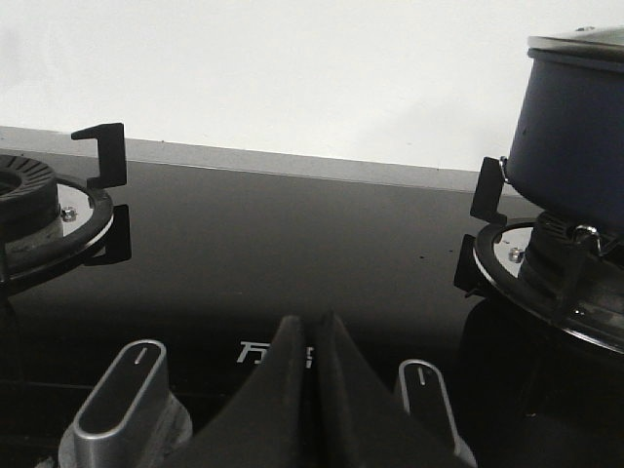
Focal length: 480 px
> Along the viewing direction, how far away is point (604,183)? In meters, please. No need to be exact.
Looks like 0.25 meters.
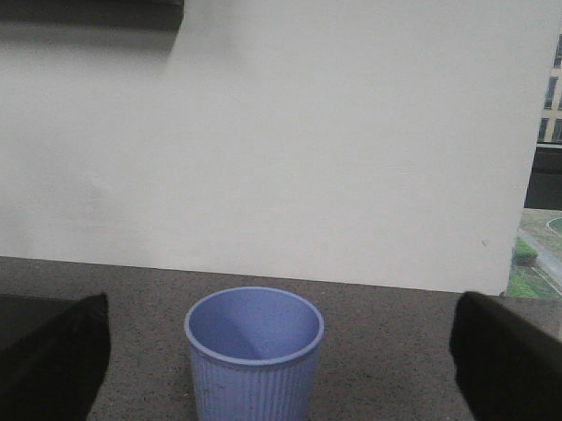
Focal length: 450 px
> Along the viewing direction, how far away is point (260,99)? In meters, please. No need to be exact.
Looks like 0.51 meters.
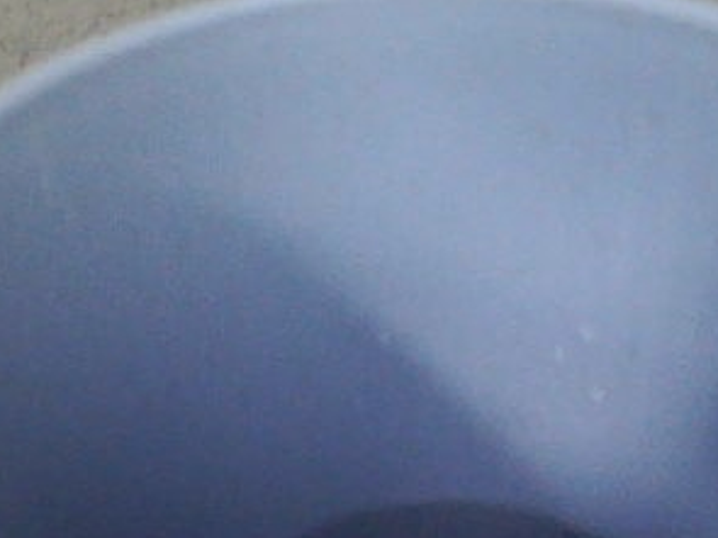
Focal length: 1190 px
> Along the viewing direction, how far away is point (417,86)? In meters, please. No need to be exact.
Looks like 0.11 meters.
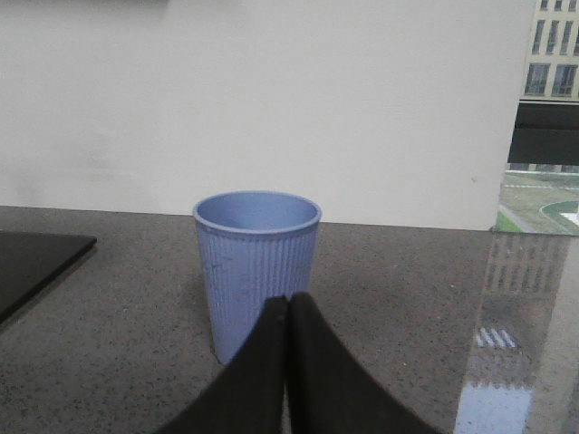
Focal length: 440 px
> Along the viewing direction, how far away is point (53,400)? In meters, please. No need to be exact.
Looks like 0.27 meters.
